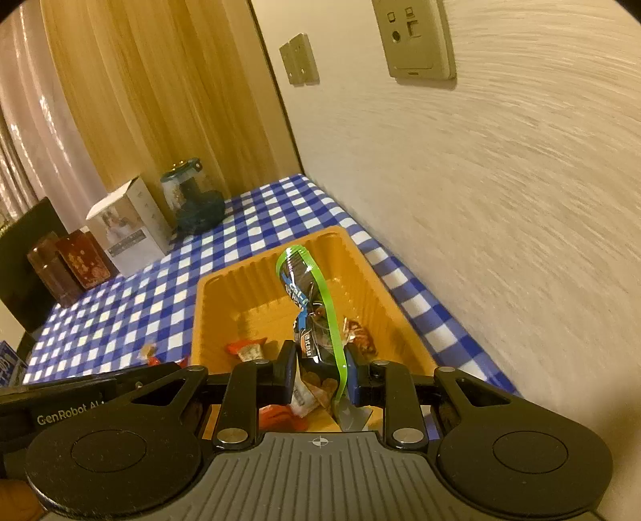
Question: What's the camera depth reading for the spot at <532, 273> (centimetres)?
Answer: approximately 17.9 centimeters

Question: Please report the distance between the lens and the spot at <154, 154>. Report lengths in centimetres.
Answer: approximately 62.6 centimeters

Question: In three-dimensional space, how far apart are the spot at <180, 109> and the spot at <532, 273> (centimetres)?
Answer: approximately 75.9 centimeters

Question: I'd like the distance from the camera to the spot at <174, 247>. Report lengths in centimetres.
Answer: approximately 66.6 centimeters

Question: Which is further off, the spot at <535, 127> or the spot at <180, 109>?
Answer: the spot at <180, 109>

Question: The spot at <154, 154> is how far from the spot at <413, 105> (centimetres)?
Answer: approximately 65.7 centimeters

